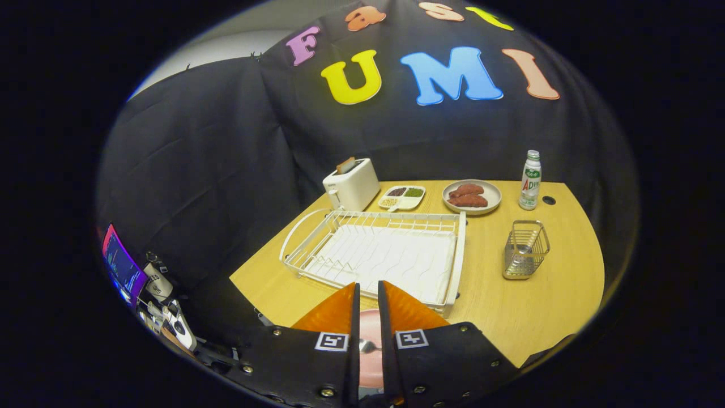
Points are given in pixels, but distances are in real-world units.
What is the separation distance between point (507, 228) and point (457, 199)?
20.0 centimetres

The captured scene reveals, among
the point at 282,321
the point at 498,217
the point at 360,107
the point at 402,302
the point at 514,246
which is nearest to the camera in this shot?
the point at 402,302

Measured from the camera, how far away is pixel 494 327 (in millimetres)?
188

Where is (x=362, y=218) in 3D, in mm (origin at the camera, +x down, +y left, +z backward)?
(27, 20, -626)

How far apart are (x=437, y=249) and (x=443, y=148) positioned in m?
0.489

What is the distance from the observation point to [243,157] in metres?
0.797

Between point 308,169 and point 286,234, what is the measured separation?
54.7 centimetres

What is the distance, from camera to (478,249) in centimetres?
35.9

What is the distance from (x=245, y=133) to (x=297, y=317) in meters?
1.010

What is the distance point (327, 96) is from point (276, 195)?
0.697m

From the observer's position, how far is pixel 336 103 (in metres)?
0.718

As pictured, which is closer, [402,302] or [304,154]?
[402,302]

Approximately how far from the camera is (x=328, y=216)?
551 mm

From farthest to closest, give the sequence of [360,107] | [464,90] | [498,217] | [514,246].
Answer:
[360,107] > [464,90] > [498,217] > [514,246]

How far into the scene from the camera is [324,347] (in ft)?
0.181

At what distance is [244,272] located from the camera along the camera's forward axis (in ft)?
1.728

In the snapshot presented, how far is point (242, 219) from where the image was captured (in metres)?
0.866

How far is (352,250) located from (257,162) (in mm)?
820

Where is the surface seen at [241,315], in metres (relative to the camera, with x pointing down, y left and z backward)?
(0.721, 0.766, -0.741)

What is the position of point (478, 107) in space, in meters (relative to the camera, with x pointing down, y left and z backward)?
(-0.440, -0.408, -0.487)

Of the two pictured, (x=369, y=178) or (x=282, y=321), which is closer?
(x=282, y=321)

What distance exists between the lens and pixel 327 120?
798 millimetres

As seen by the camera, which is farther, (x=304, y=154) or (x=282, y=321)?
(x=304, y=154)
